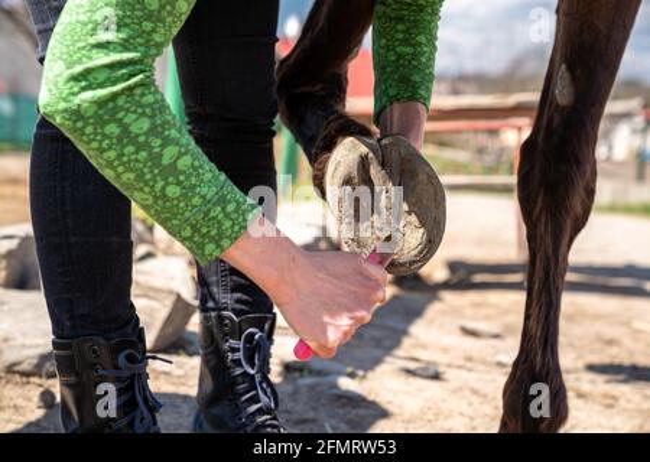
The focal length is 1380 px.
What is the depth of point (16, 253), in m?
2.847
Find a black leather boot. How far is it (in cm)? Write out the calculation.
Position in the image: (236, 376)
Edges: (230, 312), (237, 432)
Size in the image = sqrt((237 - 230)**2 + (432 - 312)**2) = 120 px
Physical size ~ 16.4 cm
Distance from the camera = focal length * physical size / size in the image = 1380 * 16.4 / 120 = 188.6 cm
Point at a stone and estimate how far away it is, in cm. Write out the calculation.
Position in the image: (163, 299)
Edges: (163, 257), (163, 350)
Size in the image = 350 - 257 = 93 px
Physical size ~ 17.4 cm
Distance from the camera = focal length * physical size / size in the image = 1380 * 17.4 / 93 = 258.2 cm
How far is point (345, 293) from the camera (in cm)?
142.6
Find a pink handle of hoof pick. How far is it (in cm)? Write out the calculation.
Position in the image: (308, 350)
Edges: (296, 358), (382, 254)
Size in the image = sqrt((382 - 296)**2 + (358 - 254)**2) = 135 px
Physical size ~ 14.3 cm
Distance from the camera = focal length * physical size / size in the image = 1380 * 14.3 / 135 = 146.2 cm
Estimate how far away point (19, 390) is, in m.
2.275
